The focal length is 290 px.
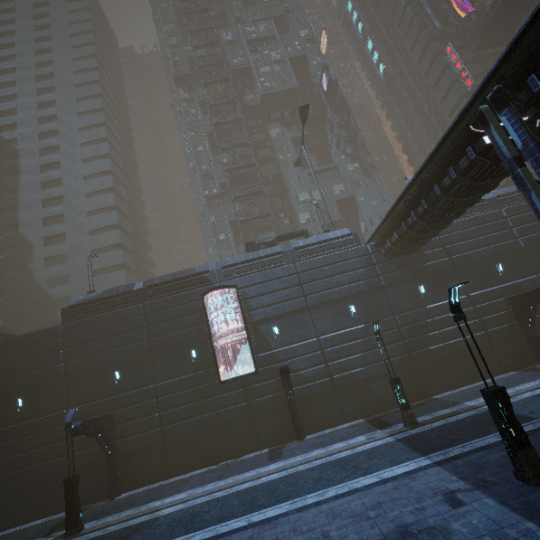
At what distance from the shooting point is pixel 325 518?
891 cm

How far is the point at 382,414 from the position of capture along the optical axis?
1879cm

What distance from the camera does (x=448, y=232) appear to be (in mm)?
23430

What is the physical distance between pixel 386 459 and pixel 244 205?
33.0m

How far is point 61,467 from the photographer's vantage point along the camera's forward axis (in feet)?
61.3

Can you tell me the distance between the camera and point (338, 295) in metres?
21.9

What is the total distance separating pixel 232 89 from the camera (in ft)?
144

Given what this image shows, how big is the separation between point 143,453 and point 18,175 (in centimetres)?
4478

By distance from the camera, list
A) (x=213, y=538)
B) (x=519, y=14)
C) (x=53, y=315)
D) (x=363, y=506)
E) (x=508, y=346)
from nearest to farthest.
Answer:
1. (x=363, y=506)
2. (x=213, y=538)
3. (x=508, y=346)
4. (x=53, y=315)
5. (x=519, y=14)

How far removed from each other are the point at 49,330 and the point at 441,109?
196 feet

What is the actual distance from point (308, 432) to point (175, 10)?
70043 mm

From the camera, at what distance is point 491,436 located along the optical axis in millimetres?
11119

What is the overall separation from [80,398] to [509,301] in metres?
31.8

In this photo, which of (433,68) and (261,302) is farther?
(433,68)

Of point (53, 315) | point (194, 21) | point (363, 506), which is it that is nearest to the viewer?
point (363, 506)

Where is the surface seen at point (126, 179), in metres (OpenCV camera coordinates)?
(-23.43, -14.72, 48.17)

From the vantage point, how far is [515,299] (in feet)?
68.1

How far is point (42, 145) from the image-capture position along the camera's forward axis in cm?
4455

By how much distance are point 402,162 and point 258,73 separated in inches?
1755

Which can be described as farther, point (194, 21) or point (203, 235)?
point (194, 21)

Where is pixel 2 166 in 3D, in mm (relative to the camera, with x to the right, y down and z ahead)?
(-38995, -14988, 43439)

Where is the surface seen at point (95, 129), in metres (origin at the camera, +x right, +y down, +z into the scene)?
(-26.61, -21.37, 45.33)

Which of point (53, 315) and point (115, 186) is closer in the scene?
point (53, 315)
